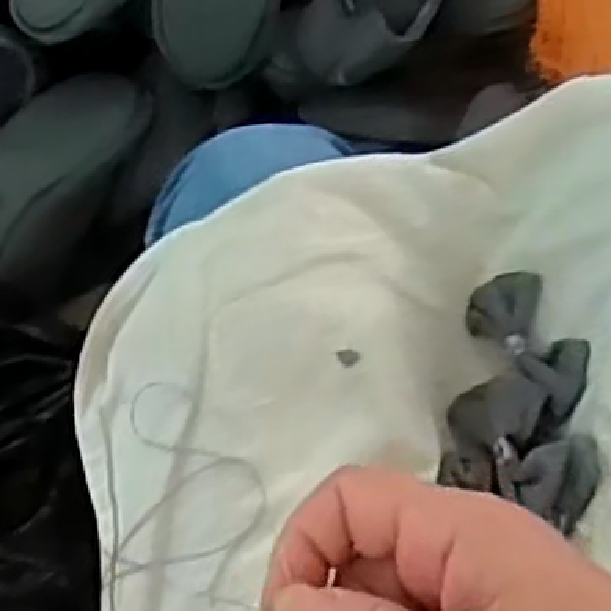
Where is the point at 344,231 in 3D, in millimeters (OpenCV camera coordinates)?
(18, -34, 520)

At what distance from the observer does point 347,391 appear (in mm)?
480

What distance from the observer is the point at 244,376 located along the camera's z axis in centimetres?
49.0

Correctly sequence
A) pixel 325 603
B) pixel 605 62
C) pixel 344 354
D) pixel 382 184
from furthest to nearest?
pixel 605 62 > pixel 382 184 > pixel 344 354 > pixel 325 603

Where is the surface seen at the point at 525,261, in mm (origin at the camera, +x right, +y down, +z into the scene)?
(108, -21, 550)

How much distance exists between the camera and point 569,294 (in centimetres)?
52.8

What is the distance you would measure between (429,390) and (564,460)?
7.5cm

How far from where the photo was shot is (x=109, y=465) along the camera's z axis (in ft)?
1.692

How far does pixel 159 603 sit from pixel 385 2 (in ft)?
1.696

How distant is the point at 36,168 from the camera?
0.884m

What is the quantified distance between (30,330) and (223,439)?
13.49 inches

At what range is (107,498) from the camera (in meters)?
0.511

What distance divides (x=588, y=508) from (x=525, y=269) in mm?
122

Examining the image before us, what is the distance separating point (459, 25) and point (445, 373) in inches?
16.03

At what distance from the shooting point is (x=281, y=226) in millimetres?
503

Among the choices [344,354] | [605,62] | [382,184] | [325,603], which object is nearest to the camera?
[325,603]

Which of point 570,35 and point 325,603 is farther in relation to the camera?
point 570,35

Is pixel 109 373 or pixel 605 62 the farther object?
pixel 605 62

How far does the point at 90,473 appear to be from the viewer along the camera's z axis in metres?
0.515

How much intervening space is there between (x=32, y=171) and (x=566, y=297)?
494mm

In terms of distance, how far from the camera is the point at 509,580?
0.289m

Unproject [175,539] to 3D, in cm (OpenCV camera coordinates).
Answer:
(-5.2, 9.3, 46.8)

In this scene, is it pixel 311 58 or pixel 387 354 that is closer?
pixel 387 354
